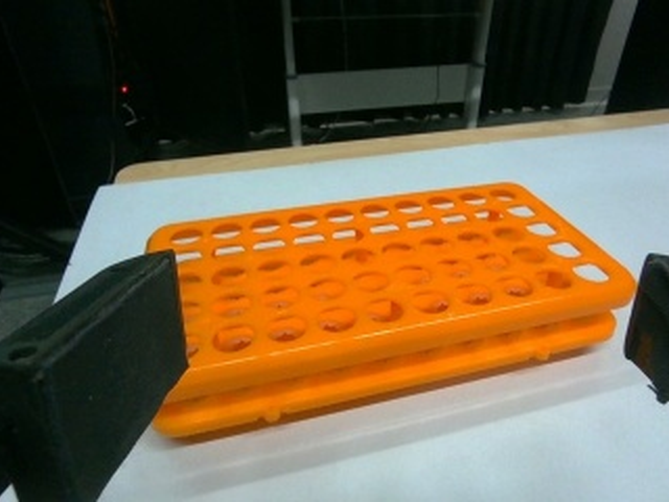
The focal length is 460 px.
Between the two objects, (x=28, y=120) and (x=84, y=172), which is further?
(x=84, y=172)

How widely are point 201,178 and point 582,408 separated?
36.7 centimetres

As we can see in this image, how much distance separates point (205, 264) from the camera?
0.247 m

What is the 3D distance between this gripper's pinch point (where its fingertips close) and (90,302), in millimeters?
68

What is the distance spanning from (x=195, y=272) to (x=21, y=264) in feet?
4.844

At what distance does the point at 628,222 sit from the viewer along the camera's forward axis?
0.358m

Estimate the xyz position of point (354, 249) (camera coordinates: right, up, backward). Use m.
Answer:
(0.012, 0.001, -0.255)

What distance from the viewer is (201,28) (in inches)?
62.67

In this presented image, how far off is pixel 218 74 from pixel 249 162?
4.252 ft

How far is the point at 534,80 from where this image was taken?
2358 millimetres

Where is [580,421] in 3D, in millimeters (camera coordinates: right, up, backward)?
(118, -82, -210)

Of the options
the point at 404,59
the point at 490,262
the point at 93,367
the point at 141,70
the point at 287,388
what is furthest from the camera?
the point at 404,59

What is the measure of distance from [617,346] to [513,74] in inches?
94.96

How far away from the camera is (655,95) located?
1283mm

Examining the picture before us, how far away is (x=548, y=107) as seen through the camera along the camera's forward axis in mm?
2466

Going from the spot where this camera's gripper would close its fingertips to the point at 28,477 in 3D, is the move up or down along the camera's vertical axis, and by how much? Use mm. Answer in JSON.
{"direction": "down", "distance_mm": 22}

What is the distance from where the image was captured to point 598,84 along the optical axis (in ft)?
8.195

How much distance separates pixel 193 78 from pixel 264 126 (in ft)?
1.689

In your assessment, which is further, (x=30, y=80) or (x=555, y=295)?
(x=30, y=80)

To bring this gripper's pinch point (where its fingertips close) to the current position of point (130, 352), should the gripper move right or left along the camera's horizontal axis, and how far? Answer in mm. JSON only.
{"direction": "left", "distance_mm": 49}

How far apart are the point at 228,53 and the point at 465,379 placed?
1592mm

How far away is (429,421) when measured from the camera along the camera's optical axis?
214mm

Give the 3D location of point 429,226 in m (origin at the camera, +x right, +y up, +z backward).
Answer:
(0.058, 0.015, -0.273)

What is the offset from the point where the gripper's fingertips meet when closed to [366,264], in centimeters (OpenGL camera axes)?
(0.1, 0.0, -13.3)

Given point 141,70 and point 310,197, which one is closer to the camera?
point 310,197

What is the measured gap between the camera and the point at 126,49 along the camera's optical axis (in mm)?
1874

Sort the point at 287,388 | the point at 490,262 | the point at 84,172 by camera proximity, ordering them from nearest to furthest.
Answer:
the point at 287,388, the point at 490,262, the point at 84,172
